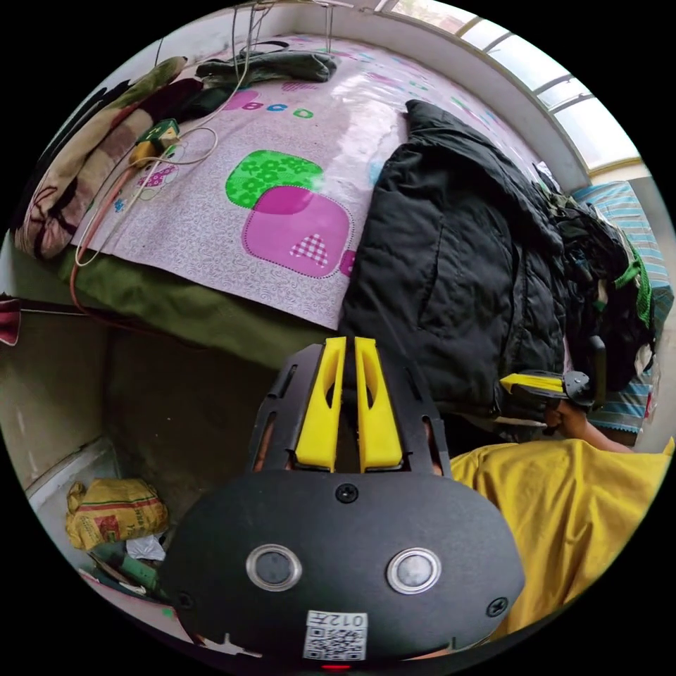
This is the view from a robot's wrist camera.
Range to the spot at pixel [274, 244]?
246 mm

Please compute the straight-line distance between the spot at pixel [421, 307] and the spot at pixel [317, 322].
153 mm

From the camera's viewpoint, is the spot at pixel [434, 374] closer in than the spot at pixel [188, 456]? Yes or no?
yes

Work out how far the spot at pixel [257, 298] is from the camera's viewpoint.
238 mm

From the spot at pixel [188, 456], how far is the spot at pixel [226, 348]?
1257 mm

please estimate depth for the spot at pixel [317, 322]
264 mm

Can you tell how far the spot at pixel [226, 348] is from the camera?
243 mm

